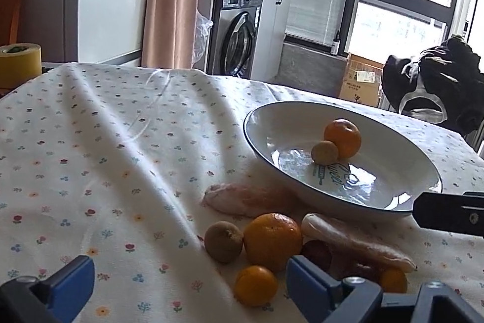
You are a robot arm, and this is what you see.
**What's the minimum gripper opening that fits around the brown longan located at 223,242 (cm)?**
Approx. 3 cm

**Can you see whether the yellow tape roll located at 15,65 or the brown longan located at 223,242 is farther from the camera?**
The yellow tape roll

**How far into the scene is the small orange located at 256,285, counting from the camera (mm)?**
Approx. 207 mm

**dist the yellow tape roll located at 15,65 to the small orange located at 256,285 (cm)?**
Approx. 45 cm

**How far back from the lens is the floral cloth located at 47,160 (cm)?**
Approx. 32 cm

